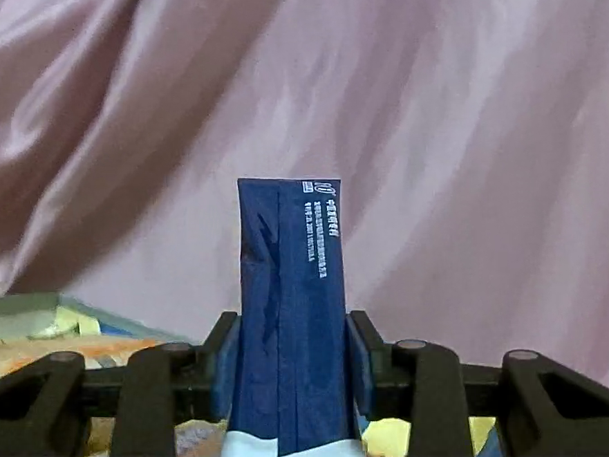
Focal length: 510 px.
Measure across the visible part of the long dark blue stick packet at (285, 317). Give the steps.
Actual span: about 2.6 cm
Endpoints: (242, 317), (344, 318)
Span in the image = sqrt((344 - 242)^2 + (318 - 317)^2) = 102 px
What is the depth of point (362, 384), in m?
0.103
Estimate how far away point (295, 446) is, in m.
0.111
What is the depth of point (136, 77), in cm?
36.4
